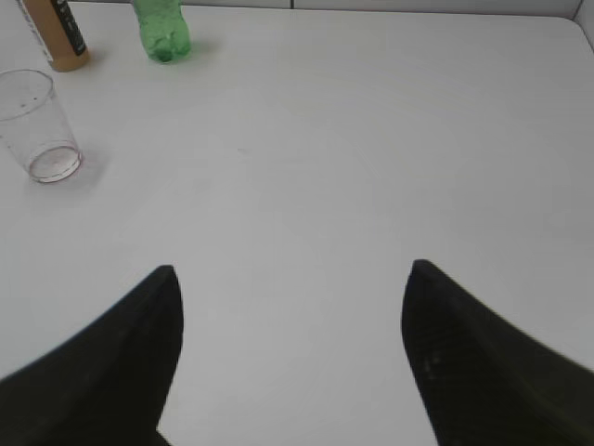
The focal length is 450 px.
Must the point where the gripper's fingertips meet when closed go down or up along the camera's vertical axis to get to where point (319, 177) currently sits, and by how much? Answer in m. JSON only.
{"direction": "up", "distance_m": 0.054}

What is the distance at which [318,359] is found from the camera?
1.093 feet

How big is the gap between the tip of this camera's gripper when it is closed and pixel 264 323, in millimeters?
240

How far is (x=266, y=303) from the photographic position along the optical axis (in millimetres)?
363

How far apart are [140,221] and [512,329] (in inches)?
14.91

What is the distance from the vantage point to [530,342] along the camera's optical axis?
0.083 metres

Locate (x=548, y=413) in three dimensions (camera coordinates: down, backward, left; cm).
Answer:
(2.8, -6.2, -3.4)

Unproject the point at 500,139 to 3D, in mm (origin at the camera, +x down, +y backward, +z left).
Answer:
(-69, -474, -209)

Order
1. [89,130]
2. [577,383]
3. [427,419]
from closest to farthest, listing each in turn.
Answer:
[577,383]
[427,419]
[89,130]

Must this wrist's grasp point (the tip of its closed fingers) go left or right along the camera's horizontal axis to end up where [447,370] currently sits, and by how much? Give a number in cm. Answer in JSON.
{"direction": "right", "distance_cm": 3.2}

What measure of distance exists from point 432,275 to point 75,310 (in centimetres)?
33.2

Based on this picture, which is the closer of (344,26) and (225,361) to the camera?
(225,361)

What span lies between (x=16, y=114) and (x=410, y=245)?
1.205 ft

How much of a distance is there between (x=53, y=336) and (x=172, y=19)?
0.378m

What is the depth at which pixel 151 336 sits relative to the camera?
0.313 ft

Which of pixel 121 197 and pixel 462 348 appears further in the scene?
pixel 121 197

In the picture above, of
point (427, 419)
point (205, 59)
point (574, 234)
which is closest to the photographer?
point (427, 419)

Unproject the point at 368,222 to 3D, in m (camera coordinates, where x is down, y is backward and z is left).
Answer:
(0.015, -0.413, -0.063)

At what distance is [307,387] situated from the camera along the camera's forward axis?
0.321 meters

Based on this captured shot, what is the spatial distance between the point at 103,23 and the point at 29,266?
0.400 metres

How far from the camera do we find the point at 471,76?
0.542 m

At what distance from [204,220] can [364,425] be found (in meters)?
0.217

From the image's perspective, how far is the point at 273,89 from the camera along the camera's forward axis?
53.9 centimetres

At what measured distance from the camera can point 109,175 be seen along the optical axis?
0.457 meters

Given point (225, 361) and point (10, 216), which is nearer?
point (225, 361)

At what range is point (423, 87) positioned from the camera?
53.2cm

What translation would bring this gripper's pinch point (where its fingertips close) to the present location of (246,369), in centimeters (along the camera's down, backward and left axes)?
(9.2, -20.8, 3.7)
